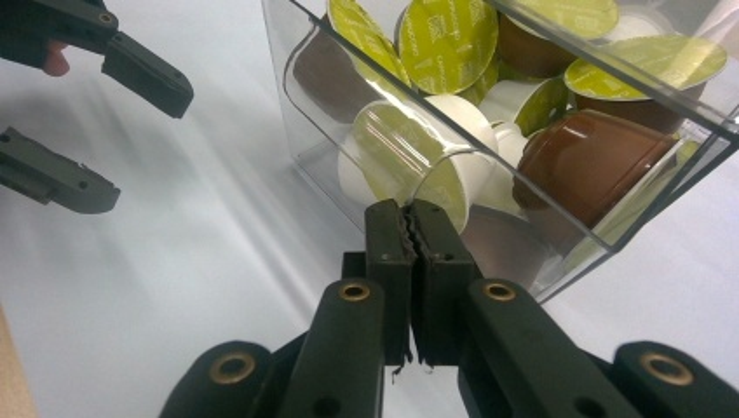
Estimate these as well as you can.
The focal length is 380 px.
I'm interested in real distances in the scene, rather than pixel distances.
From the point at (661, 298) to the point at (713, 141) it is 124 millimeters.
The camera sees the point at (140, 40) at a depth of 279 millimeters.
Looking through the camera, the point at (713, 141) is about 97 millimeters away.
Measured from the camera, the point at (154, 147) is 221 millimeters away.
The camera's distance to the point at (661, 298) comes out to 188 millimeters.
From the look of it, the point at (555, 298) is 184 millimeters from the camera.
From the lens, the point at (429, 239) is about 82 millimeters away.
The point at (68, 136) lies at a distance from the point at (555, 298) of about 284 millimeters.
